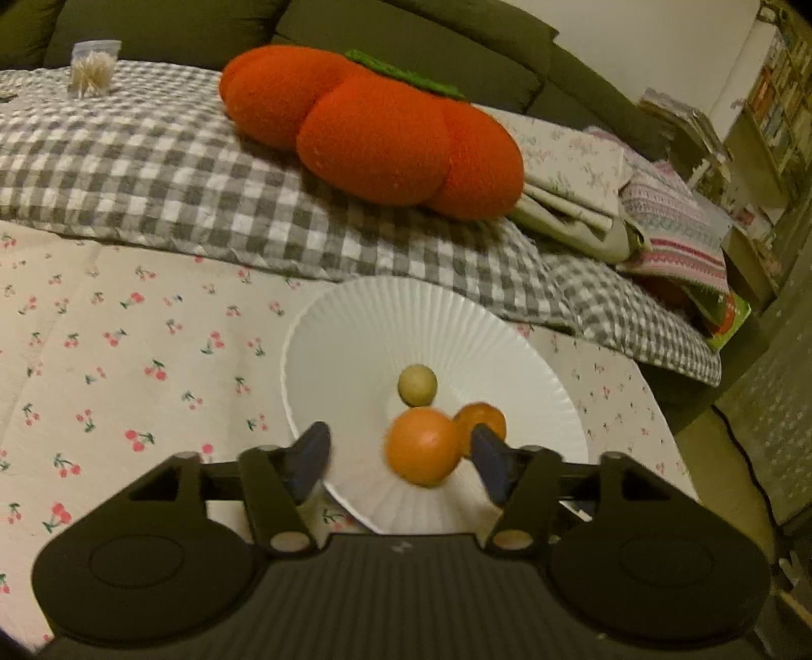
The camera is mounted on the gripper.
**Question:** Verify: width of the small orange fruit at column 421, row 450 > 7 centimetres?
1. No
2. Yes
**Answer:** 1.

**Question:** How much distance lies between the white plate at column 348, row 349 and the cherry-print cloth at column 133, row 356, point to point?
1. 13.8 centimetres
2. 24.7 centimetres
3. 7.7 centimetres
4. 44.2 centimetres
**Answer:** 1.

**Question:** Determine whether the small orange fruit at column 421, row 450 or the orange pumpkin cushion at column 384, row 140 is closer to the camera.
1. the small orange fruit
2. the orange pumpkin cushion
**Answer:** 1.

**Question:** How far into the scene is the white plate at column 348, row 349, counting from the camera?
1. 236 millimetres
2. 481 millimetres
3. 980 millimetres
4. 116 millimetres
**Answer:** 1.

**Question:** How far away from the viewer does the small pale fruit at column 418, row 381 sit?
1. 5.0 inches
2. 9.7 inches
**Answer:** 2.

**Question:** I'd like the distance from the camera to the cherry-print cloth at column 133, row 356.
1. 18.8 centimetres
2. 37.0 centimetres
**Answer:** 1.

